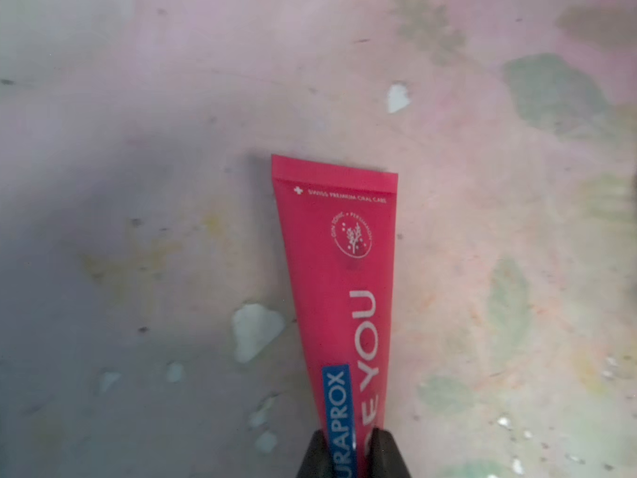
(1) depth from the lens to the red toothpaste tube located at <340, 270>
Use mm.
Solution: The red toothpaste tube located at <340, 270> sits about 96 millimetres away.
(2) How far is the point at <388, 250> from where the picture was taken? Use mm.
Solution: Maybe 106 millimetres.
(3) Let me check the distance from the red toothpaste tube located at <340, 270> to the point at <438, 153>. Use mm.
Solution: About 61 millimetres.
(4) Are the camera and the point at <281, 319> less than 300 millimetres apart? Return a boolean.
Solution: true
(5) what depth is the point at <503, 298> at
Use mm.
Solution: It's 111 millimetres away.
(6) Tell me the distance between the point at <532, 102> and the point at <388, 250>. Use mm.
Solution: My estimate is 84 millimetres.
